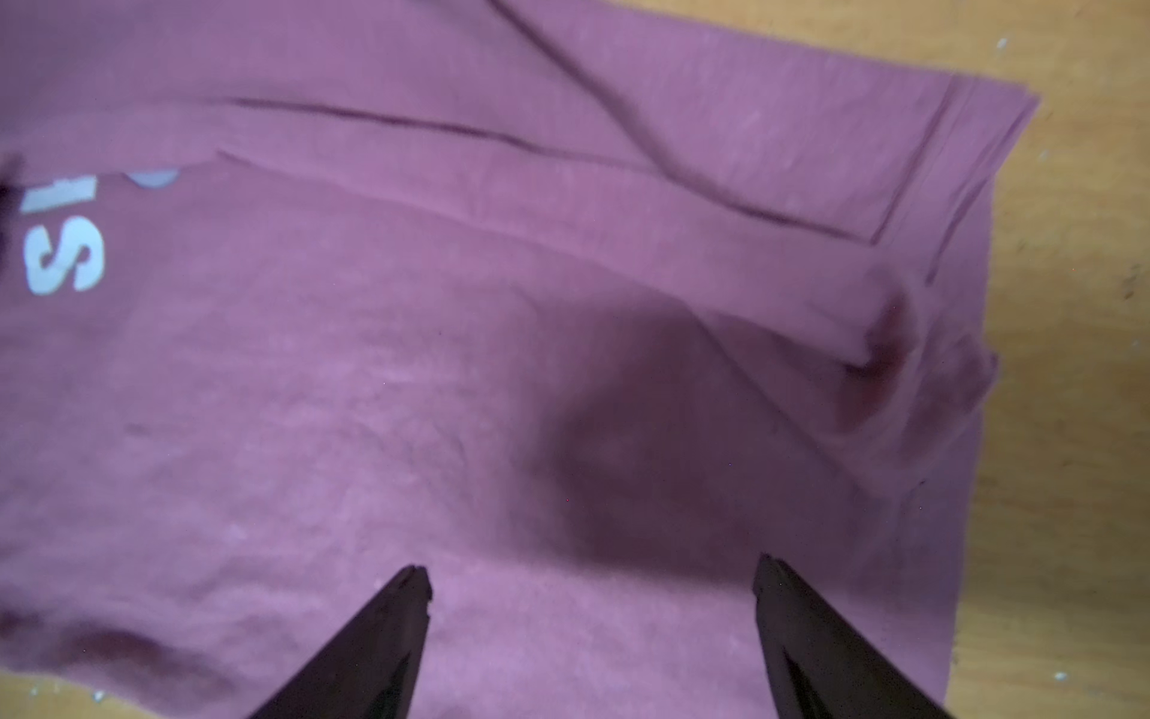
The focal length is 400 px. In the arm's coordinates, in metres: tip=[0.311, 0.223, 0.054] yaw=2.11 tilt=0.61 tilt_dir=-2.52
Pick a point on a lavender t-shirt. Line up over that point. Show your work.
Lavender t-shirt: pixel (533, 310)
Where the gripper would land: (588, 534)
Error right in the image ≈ -0.020 m
Error up in the image ≈ 0.073 m
Image right, in the arm's axes = (cos(yaw), sin(yaw)) = (cos(2.11), sin(2.11)) = (-0.513, 0.858)
Image up, in the arm's axes = (-sin(yaw), cos(yaw)) = (-0.858, -0.513)
Move = error right × image right + error up × image up = -0.020 × (-0.513, 0.858) + 0.073 × (-0.858, -0.513) = (-0.052, -0.055) m
Goal = tip + move = (0.311, 0.223) + (-0.052, -0.055) = (0.259, 0.168) m
Length of the move = √((-0.052)² + (-0.055)²) = 0.076 m
Lined up before moving (within 0.02 m)? 0.076 ≥ 0.02, so no
